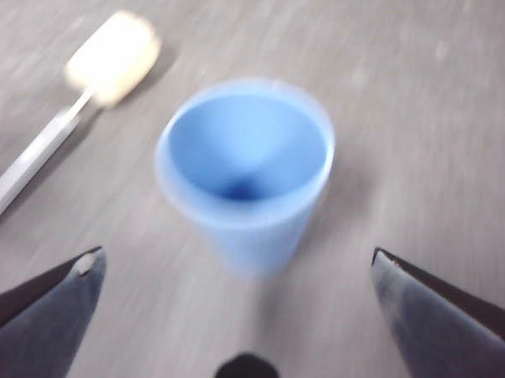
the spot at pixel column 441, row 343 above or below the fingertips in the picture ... Below.
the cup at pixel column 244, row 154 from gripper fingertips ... 9.8 centimetres.
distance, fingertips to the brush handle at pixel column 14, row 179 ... 25.2 centimetres.
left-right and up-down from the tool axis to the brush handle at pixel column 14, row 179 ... Left by 18.0 centimetres, down by 3.6 centimetres.
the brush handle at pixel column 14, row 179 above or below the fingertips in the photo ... Above.
